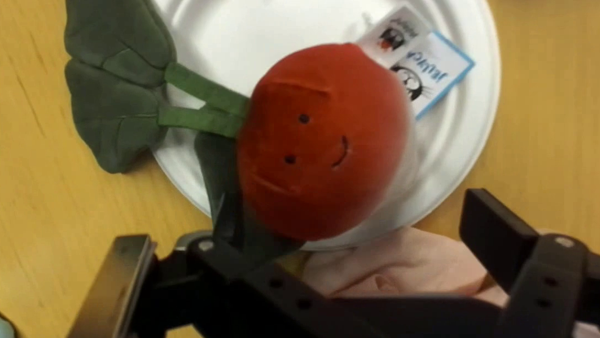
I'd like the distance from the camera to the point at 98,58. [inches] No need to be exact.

7

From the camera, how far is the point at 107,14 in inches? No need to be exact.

7

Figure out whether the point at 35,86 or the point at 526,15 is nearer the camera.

point at 526,15

